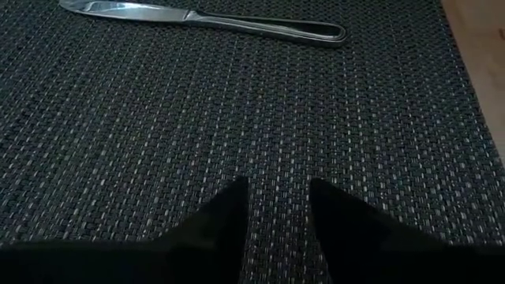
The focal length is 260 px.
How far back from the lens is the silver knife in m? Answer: 0.176 m
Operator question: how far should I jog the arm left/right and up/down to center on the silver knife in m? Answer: Right 0.030 m and up 0.068 m
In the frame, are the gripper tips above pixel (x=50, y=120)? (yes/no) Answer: No
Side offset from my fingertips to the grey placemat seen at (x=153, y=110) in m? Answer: Left 0.069 m
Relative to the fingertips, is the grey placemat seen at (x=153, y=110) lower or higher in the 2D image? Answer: Higher
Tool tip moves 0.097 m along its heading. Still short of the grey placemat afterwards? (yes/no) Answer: No
